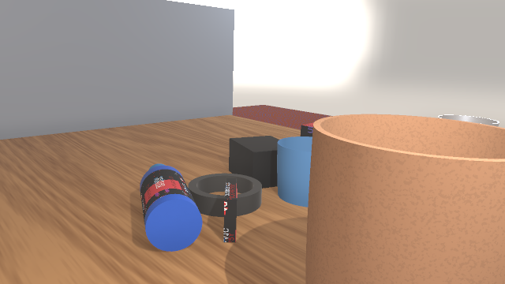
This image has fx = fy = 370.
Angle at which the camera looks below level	13 deg
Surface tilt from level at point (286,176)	87 deg
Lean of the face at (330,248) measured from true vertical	1 deg
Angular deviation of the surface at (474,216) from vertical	0 deg
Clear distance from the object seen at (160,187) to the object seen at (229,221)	0.9 in
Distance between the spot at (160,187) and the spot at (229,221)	3.2 in
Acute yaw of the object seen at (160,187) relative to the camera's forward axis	19 deg
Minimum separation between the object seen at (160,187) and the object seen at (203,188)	0.2 in
